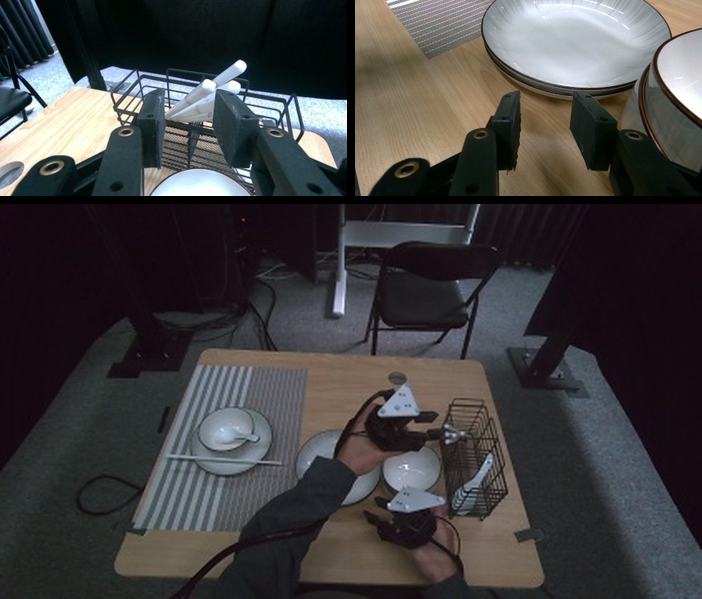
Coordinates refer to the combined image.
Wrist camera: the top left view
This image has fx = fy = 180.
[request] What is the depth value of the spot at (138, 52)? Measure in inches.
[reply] approximately 52.6 in
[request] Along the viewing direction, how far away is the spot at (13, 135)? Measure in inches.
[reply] approximately 14.3 in
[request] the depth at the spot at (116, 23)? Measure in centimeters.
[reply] approximately 124.9 cm
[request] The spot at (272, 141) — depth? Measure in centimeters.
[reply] approximately 6.4 cm
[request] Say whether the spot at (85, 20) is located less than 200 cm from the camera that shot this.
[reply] yes
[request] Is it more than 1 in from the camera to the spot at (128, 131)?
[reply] yes
